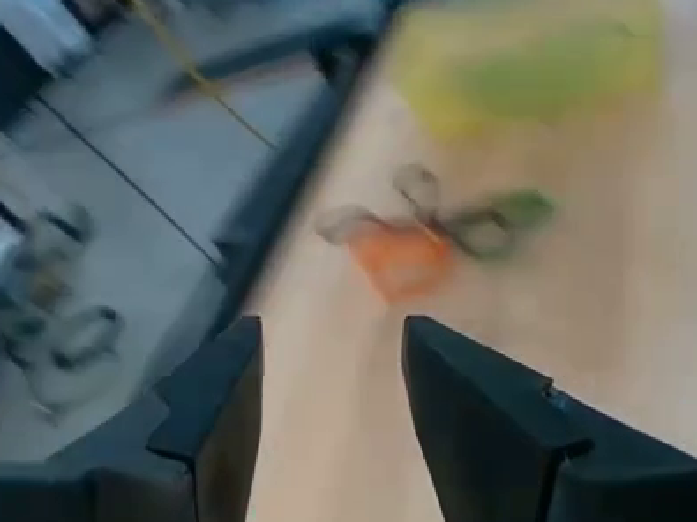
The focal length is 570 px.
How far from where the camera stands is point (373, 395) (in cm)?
33.2

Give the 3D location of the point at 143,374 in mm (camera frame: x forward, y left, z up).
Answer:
(1807, 667, -370)

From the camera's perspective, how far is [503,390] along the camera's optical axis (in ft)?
0.25

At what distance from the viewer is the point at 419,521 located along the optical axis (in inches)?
10.82

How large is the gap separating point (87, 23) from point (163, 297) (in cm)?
390.6

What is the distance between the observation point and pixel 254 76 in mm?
3096

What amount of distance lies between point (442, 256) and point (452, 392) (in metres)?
0.30

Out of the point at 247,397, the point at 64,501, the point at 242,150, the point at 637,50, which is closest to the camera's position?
the point at 64,501

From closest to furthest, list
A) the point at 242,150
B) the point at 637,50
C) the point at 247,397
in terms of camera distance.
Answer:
the point at 247,397 < the point at 637,50 < the point at 242,150

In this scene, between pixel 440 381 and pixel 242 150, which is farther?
pixel 242 150

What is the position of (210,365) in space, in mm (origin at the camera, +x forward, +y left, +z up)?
(80, 20, -15)

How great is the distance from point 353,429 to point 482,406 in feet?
0.84

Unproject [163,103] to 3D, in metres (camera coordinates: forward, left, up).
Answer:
(3.506, 1.180, 1.004)

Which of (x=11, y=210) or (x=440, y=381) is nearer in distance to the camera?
(x=440, y=381)

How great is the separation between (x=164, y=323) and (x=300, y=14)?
228.6cm

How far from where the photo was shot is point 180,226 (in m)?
2.36

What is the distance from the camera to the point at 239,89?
3085mm

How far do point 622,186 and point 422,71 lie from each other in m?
0.17

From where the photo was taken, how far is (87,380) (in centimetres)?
193.0

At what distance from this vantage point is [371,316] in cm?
37.4

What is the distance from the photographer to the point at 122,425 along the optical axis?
63 mm

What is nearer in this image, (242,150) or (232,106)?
(242,150)

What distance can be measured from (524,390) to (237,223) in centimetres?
100.0
